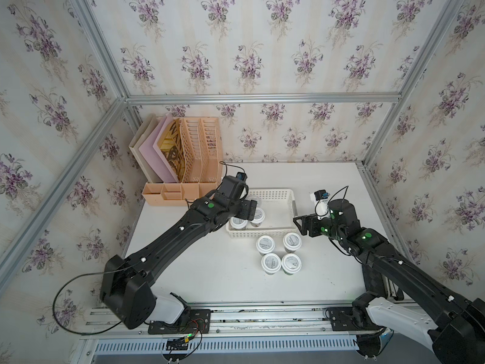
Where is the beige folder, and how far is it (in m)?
(149, 172), 0.963 m
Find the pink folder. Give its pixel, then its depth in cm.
(158, 162), 93.5 cm
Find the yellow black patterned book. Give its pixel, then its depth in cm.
(176, 160), 103.3 cm
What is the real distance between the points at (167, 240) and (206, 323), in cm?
43.5
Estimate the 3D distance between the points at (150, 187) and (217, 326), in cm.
64.6
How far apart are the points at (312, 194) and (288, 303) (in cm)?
41.6
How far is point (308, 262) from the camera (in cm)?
87.8
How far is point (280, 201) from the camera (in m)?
1.059
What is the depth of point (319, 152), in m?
1.255
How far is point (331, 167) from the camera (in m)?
1.235
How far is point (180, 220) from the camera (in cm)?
51.9
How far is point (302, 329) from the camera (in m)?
0.735
